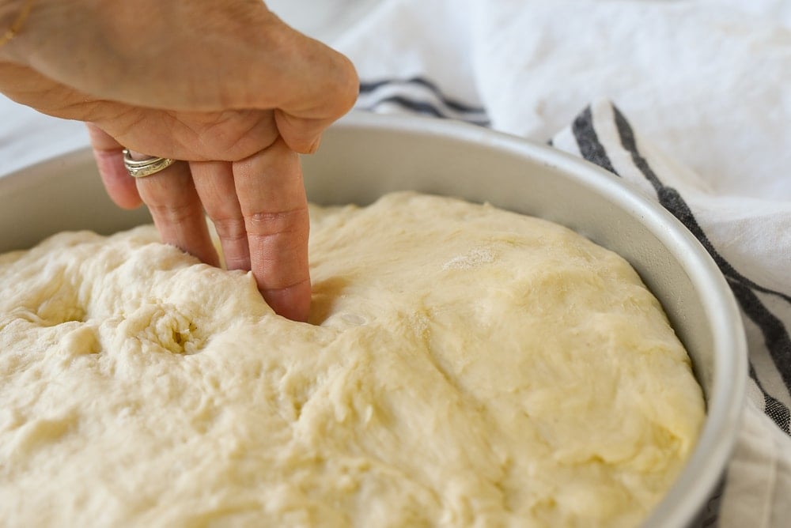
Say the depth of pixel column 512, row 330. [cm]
34.9 centimetres

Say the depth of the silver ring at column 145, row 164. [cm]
38.8 centimetres

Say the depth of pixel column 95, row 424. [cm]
32.6 centimetres

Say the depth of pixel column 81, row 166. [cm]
44.3 centimetres

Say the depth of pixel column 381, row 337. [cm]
34.7 centimetres

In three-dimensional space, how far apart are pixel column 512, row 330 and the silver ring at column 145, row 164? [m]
0.149 metres

